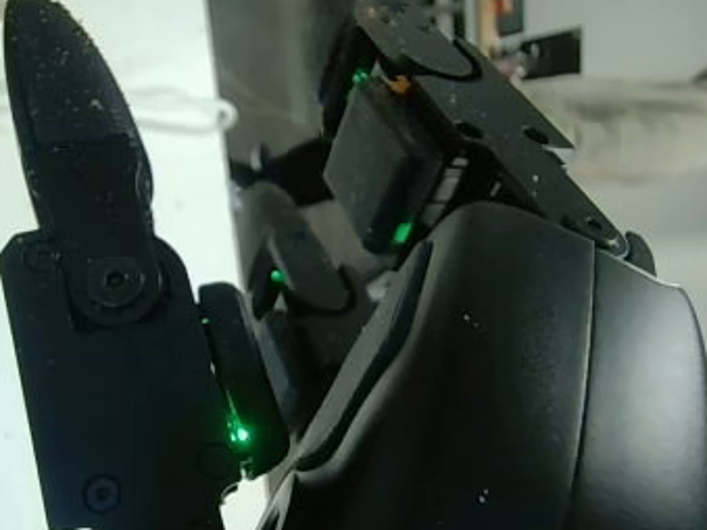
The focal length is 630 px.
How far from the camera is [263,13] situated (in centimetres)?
243.3

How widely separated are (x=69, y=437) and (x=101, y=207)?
0.029 m

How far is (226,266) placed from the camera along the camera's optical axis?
20.01 inches

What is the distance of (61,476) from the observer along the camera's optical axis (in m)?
0.066

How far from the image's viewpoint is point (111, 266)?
7.4 cm

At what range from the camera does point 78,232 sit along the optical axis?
0.075 m

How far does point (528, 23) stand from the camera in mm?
3638

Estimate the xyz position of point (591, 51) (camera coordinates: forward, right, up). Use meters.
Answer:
(3.632, 1.216, 1.093)

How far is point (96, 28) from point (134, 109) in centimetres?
5.2

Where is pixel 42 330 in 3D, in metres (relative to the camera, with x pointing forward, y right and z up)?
(0.071, -0.037, -0.008)

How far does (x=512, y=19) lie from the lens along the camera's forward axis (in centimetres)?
351.5

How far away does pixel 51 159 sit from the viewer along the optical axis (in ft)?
0.254

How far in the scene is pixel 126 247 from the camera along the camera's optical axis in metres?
0.076

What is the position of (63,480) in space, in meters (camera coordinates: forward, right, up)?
(0.066, -0.033, -0.024)
